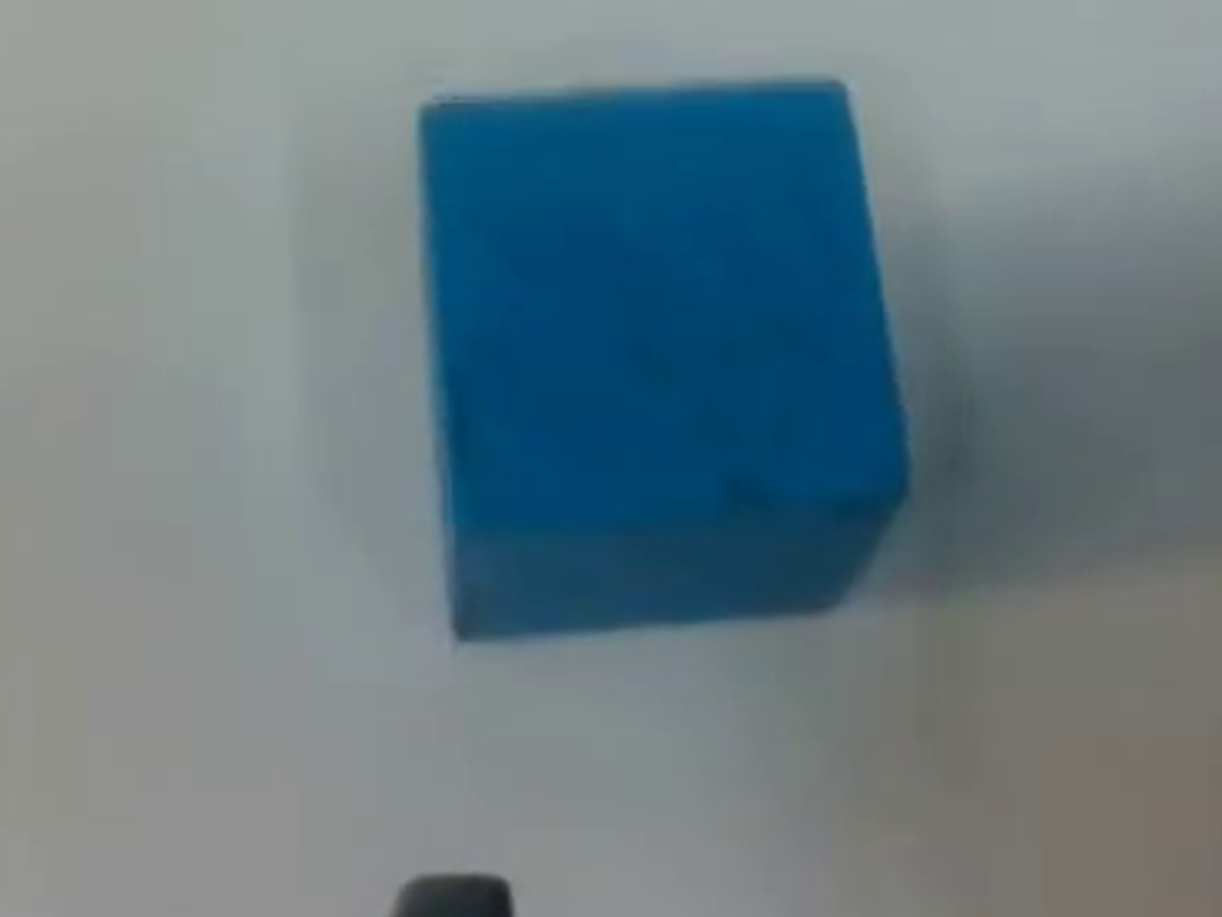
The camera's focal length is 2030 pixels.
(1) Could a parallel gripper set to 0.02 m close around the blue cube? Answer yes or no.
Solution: no
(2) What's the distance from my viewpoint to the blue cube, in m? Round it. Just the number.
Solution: 0.22
